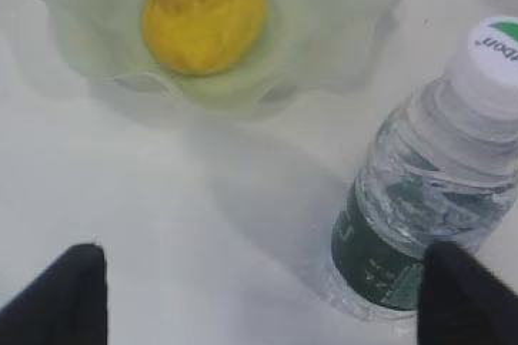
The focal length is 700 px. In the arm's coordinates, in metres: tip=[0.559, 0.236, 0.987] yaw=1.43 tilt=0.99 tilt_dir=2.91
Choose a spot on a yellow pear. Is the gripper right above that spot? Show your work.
Yellow pear: at (201, 12)
Spot straight below the gripper: below the picture
Gap right in the picture ≈ -0.009 m
Gap up in the picture ≈ 0.217 m
Picture right, in the arm's axes = (cos(yaw), sin(yaw)) = (cos(1.43), sin(1.43)) = (0.140, 0.990)
Picture up, in the arm's axes = (-sin(yaw), cos(yaw)) = (-0.990, 0.140)
Move = gap right · picture right + gap up · picture up = -0.009 · (0.140, 0.990) + 0.217 · (-0.990, 0.140) = (-0.216, 0.021) m
New position = tip + move = (0.559, 0.236) + (-0.216, 0.021) = (0.343, 0.257) m
Length of the move = √((-0.216)² + 0.021²) = 0.217 m
Lined up (within 0.02 m)? 0.217 ≥ 0.02, so no
